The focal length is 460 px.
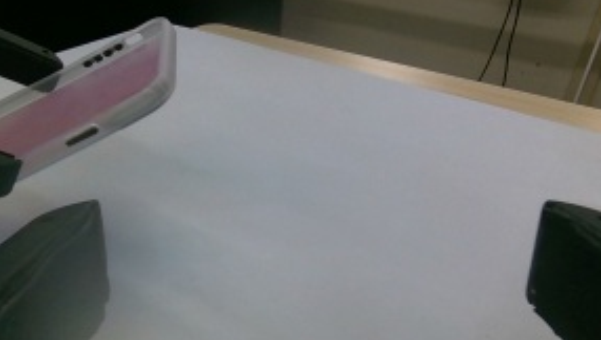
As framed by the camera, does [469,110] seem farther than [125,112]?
Yes

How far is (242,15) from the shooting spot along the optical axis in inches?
51.71

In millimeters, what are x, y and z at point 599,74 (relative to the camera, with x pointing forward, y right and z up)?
(1330, 835, 266)

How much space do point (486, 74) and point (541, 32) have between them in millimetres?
185

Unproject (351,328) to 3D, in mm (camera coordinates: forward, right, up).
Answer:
(208, 23, -73)

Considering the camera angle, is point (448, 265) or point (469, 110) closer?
point (448, 265)

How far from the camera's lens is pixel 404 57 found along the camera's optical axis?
1.59 meters

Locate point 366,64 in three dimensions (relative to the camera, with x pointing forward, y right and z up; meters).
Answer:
(0.553, 0.078, 0.126)

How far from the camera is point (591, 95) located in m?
1.37

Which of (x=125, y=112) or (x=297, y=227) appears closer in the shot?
(x=125, y=112)

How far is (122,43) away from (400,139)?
0.696 ft

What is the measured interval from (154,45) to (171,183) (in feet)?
0.35

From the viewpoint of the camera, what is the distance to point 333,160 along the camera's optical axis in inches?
13.06

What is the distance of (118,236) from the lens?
0.850 ft

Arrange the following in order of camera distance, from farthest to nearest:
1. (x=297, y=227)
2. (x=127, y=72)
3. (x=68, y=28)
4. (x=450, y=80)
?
(x=68, y=28) > (x=450, y=80) > (x=297, y=227) > (x=127, y=72)

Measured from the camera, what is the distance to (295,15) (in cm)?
173.2

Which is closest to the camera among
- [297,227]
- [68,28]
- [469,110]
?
[297,227]

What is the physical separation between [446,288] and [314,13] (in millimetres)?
1587

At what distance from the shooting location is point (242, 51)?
524 mm

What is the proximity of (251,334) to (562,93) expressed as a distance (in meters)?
1.47

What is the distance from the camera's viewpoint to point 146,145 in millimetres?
347

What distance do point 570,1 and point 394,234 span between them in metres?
1.32

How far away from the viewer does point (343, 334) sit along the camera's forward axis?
20.5 cm
